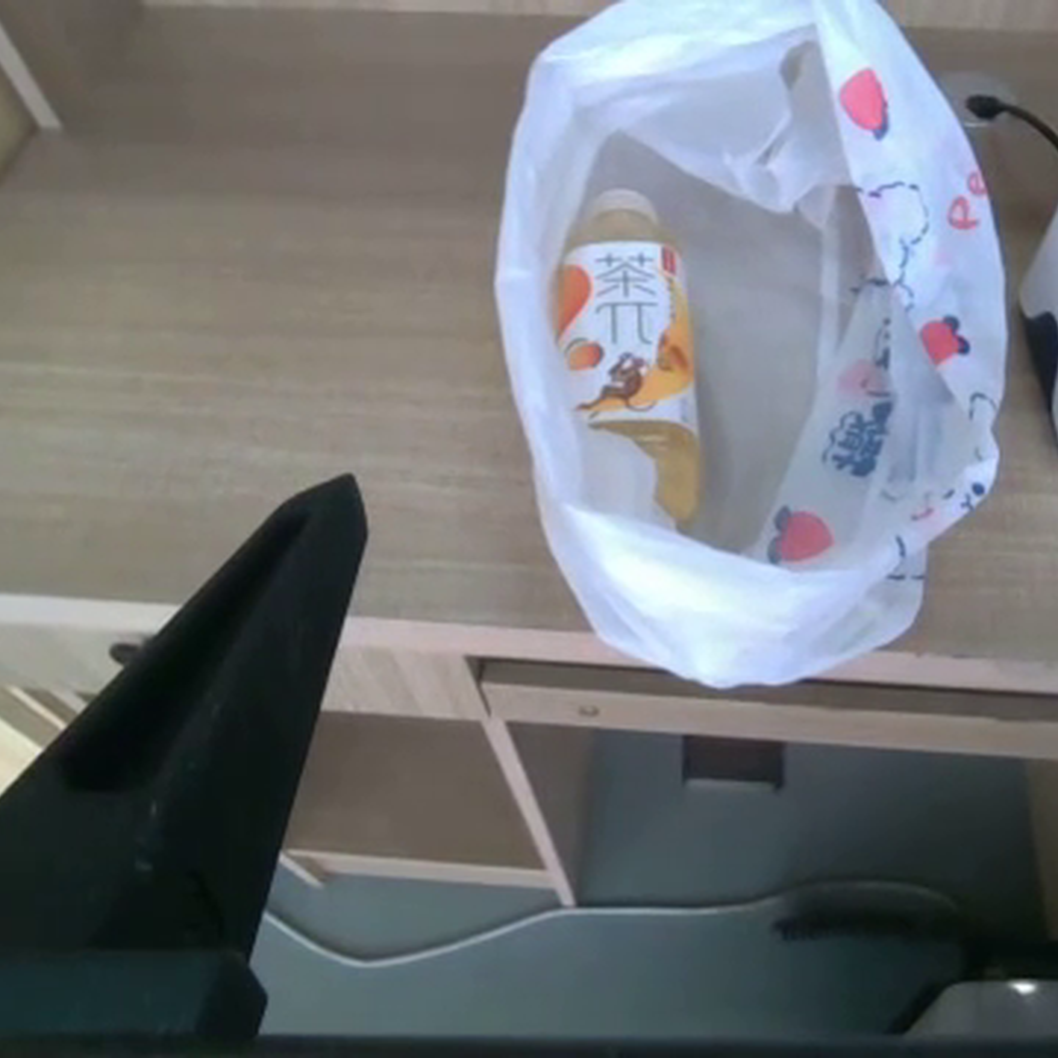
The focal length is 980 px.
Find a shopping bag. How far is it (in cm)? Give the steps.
Position in the image: (886, 442)
Endpoints: (504, 343), (1006, 343)
Span in pixels = 1006 - 504 = 502 px
True span ≈ 21.2 cm
Distance from the camera = focal length × true span / span in pixels = 980 × 21.2 / 502 = 41.4 cm
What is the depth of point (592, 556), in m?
0.33
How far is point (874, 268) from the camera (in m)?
0.50
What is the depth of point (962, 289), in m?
0.43
